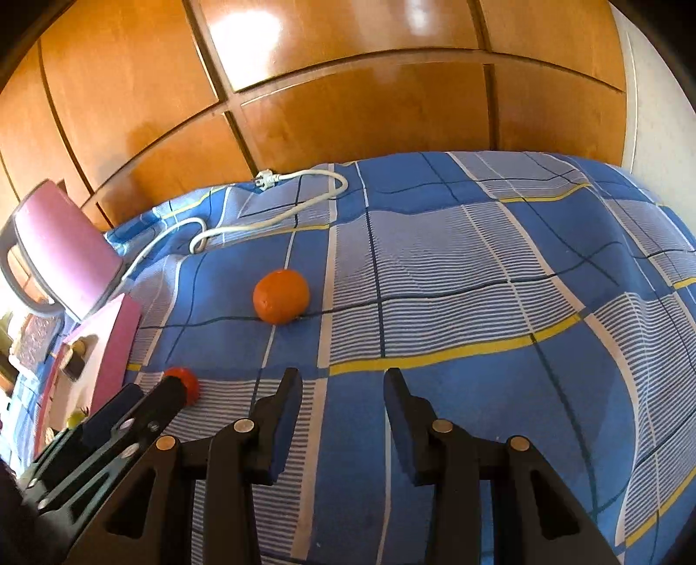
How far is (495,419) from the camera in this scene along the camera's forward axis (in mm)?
107

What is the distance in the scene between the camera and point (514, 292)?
154 millimetres

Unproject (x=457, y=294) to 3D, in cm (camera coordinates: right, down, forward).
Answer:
(7.7, -0.6, 16.7)

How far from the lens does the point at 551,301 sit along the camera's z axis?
0.14 metres

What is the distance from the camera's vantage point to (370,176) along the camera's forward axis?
30.0 centimetres

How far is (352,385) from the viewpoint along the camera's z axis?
0.474 ft

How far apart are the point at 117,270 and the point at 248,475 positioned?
0.44m

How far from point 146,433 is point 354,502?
0.10 meters

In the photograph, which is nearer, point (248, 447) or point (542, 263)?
point (248, 447)

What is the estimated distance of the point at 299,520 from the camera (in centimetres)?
9.6

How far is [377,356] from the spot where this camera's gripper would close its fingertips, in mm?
31

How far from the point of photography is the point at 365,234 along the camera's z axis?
23.0 centimetres

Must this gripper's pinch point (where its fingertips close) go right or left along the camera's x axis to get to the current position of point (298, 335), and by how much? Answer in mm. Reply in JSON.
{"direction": "left", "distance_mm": 31}

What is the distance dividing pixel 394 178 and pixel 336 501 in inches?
12.14

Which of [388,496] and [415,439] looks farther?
[388,496]

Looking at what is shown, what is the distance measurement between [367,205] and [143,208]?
17.90 inches

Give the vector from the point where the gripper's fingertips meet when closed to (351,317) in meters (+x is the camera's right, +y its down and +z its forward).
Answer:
(0.005, -0.027, 0.048)

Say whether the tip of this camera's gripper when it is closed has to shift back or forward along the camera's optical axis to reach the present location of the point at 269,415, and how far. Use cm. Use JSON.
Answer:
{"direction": "back", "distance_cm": 4.5}

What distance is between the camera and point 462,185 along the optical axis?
9.98 inches

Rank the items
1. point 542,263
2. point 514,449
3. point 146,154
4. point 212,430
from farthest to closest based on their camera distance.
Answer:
point 146,154 > point 542,263 > point 212,430 > point 514,449

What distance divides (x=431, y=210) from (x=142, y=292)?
349 millimetres

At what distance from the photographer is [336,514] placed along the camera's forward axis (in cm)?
9.6

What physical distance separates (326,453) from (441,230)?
0.626ft

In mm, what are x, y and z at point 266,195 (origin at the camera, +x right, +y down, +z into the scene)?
(-102, -145, 329)

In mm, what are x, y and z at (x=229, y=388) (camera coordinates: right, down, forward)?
(-74, 56, 160)

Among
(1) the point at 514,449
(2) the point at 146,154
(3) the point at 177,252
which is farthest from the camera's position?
(2) the point at 146,154

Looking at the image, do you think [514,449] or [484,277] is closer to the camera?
[514,449]
